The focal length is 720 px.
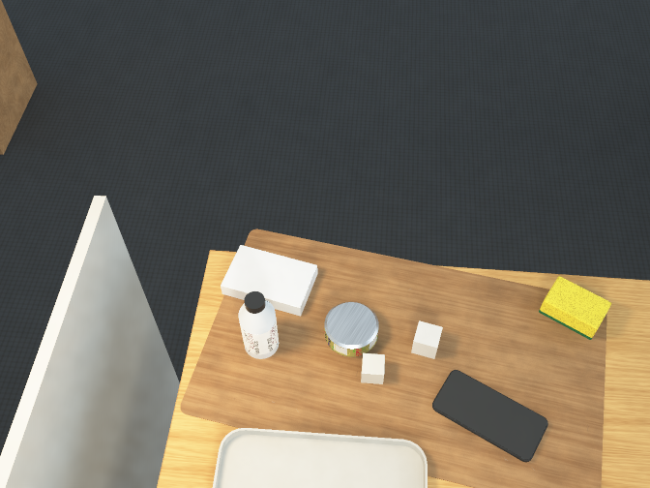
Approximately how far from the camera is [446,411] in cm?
106.0

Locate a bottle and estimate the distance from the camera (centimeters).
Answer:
[258,326], 104.6 centimeters

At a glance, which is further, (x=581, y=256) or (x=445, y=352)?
(x=581, y=256)

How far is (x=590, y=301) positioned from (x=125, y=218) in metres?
1.56

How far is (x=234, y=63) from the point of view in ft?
8.87

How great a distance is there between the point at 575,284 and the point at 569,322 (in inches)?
2.53

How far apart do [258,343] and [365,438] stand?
20.9 cm

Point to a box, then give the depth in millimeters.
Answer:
[270, 279], 1176 millimeters

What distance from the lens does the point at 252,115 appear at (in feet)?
8.33

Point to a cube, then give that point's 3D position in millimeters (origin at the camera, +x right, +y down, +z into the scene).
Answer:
[427,340], at (156, 147, 1097)

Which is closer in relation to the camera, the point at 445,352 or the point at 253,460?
the point at 253,460

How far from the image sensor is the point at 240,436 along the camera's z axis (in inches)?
41.15

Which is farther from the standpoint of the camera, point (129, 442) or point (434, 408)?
point (129, 442)

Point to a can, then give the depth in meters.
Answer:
(351,328), 1.113 meters

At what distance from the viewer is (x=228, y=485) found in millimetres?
1003

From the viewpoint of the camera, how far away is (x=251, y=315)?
3.406ft

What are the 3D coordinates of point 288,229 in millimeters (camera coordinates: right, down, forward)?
(-113, -44, 2239)

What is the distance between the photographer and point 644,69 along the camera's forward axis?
2.67 meters

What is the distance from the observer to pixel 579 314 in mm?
1123

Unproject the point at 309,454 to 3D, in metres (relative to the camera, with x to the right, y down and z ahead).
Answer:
(-0.023, 0.301, 1.029)

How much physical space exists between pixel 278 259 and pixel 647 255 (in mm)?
1434
